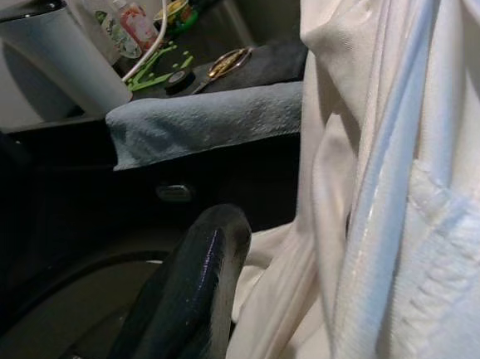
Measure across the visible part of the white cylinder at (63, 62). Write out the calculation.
Physical span ≈ 10.3 cm
Edges: (50, 78), (86, 37)
Span in the image = sqrt((86 - 50)^2 + (78 - 37)^2) = 55 px
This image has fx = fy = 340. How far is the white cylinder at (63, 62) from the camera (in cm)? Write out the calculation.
Distance from the camera = focal length * physical span / span in the image = 340 * 10.3 / 55 = 63.7 cm
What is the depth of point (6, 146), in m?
0.33
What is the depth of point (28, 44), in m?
0.58
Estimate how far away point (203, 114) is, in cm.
25.1
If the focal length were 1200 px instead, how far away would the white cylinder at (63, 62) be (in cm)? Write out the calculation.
Distance from the camera = focal length * physical span / span in the image = 1200 * 10.3 / 55 = 224.7 cm
